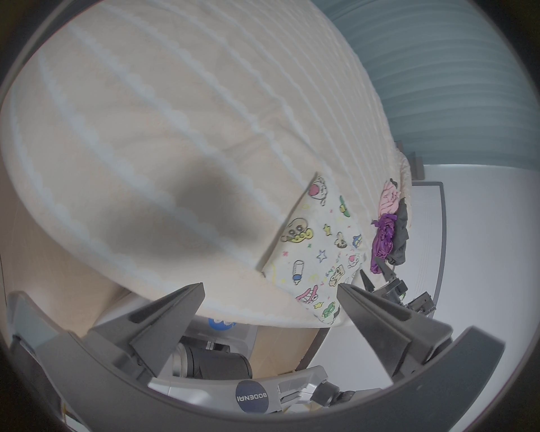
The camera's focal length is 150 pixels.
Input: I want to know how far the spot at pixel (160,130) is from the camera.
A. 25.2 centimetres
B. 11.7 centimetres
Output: B
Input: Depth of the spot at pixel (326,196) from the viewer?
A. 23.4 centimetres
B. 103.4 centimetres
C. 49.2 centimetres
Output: A
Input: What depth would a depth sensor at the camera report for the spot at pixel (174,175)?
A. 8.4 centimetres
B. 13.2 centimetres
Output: B
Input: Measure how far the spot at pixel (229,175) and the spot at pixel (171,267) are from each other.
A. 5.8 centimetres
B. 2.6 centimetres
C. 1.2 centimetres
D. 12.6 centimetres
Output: D
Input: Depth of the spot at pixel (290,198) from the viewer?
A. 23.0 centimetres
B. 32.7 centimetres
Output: A
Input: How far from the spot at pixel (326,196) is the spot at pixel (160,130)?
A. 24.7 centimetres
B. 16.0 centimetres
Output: A
